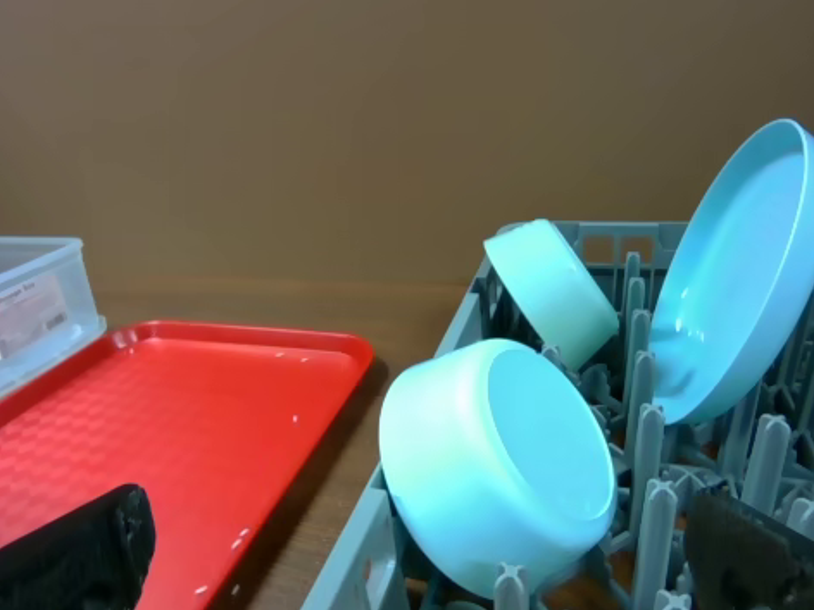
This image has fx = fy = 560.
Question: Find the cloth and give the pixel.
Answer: Not in the image

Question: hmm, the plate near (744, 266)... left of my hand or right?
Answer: Right

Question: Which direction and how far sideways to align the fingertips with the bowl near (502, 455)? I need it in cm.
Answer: Right: 3.1cm

